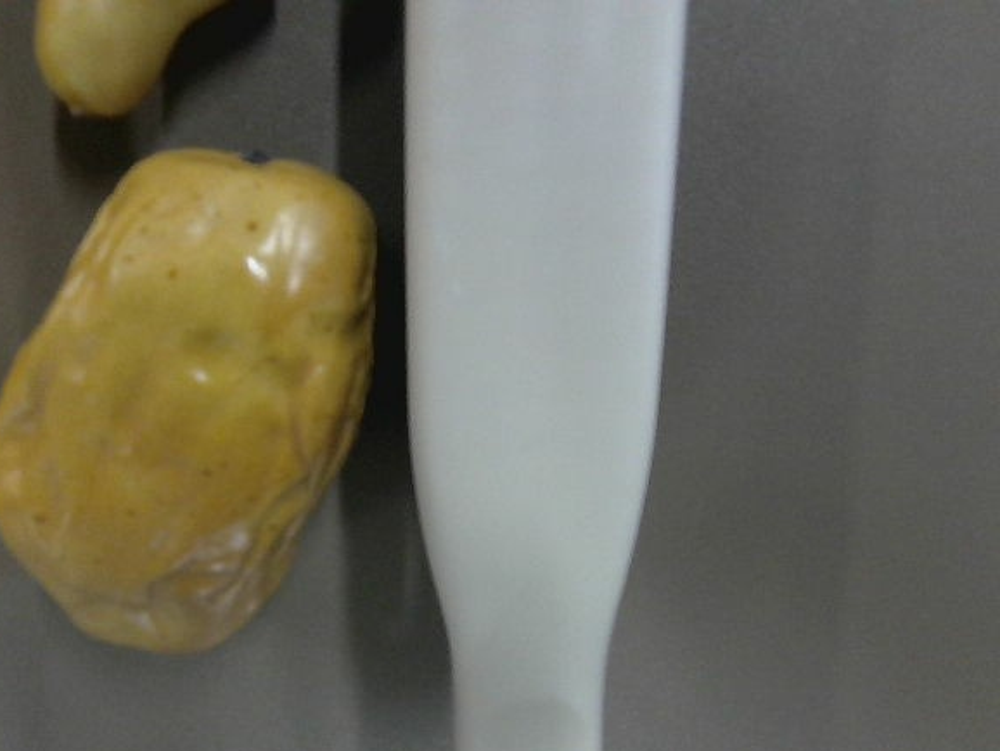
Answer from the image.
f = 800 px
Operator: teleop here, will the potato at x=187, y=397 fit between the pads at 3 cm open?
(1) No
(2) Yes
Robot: 1
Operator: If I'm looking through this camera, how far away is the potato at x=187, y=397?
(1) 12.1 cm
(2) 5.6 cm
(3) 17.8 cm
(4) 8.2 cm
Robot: 1
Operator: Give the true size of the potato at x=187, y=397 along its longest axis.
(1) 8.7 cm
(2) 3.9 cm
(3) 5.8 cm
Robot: 1
